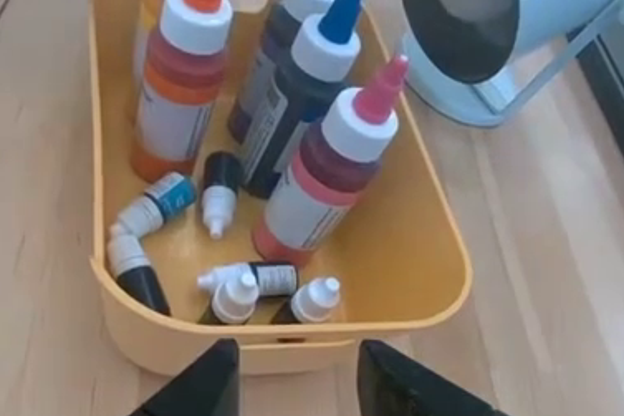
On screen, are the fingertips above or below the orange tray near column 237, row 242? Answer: below
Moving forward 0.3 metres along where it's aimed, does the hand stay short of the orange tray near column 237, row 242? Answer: no
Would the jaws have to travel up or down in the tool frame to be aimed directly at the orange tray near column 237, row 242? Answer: down
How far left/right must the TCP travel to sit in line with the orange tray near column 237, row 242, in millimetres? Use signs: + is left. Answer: +17
